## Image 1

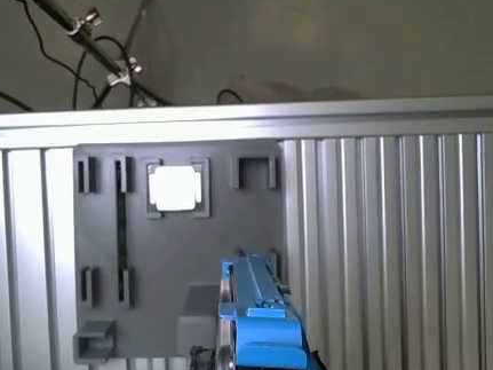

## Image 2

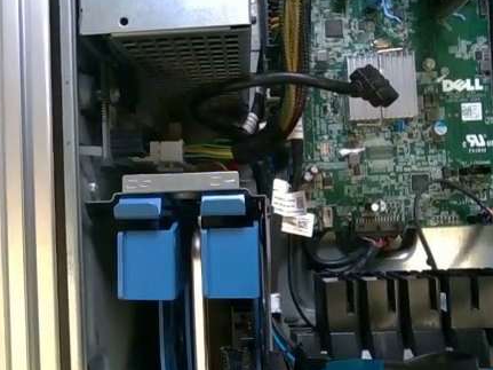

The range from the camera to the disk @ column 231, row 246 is 169 millimeters.
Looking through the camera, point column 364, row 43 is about 310 millimeters away.
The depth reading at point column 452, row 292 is 230 millimeters.
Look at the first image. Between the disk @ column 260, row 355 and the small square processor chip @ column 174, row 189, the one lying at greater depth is the small square processor chip.
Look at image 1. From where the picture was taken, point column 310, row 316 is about 460 millimeters away.
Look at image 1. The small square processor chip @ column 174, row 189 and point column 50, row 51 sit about 1064 millimeters from each other.
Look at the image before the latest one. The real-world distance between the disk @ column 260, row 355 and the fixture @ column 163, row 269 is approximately 356 millimeters.
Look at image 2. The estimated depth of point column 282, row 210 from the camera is 245 millimeters.
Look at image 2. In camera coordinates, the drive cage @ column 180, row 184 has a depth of 169 millimeters.
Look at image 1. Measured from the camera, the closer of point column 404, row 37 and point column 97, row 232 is point column 97, row 232.
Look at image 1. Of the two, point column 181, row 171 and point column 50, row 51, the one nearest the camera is point column 181, row 171.
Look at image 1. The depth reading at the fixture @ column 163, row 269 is 447 millimeters.
